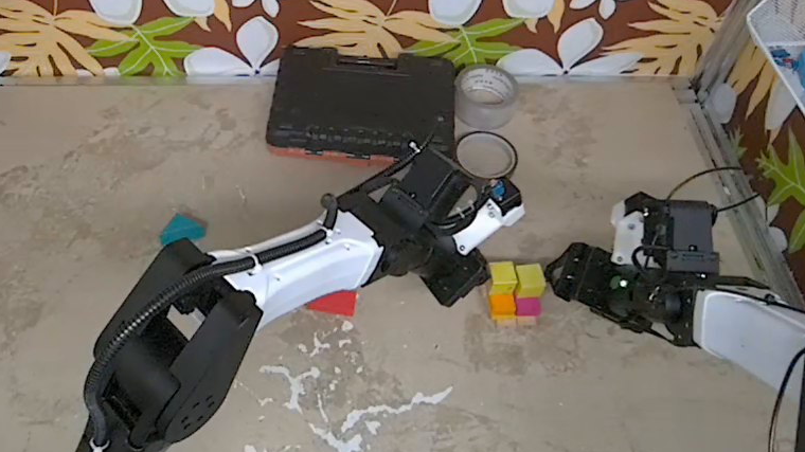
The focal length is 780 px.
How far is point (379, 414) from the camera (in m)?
0.899
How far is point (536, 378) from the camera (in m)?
0.928
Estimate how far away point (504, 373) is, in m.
0.930
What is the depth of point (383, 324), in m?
0.965
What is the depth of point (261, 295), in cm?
58.1
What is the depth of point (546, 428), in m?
0.896
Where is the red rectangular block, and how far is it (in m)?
(343, 303), 0.986 m
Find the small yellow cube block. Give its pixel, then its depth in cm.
(531, 284), 92.8 cm
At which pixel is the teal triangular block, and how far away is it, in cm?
(179, 227), 103.6 cm
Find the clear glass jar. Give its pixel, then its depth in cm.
(484, 96), 120.2 cm
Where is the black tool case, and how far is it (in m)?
(329, 104), 1.149 m
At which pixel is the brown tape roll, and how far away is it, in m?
(486, 154), 1.130 m
